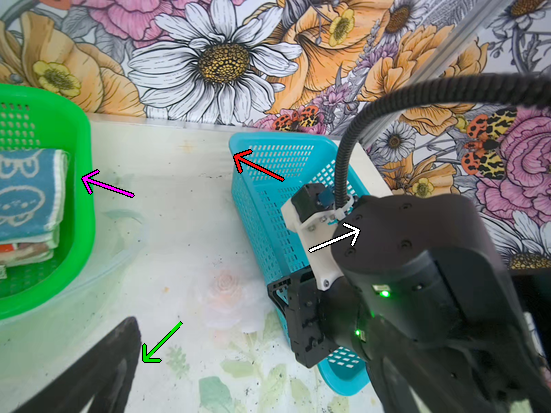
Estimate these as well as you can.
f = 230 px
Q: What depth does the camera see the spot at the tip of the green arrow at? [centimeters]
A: 26.7 cm.
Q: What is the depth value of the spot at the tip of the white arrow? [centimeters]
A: 14.4 cm.
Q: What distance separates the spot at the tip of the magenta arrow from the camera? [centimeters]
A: 24.4 cm.
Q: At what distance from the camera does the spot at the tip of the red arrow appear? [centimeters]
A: 35.2 cm.
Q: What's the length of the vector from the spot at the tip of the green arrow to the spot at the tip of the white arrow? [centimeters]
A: 28.6 cm.
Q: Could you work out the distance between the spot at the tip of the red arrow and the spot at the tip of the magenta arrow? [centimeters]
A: 19.3 cm.
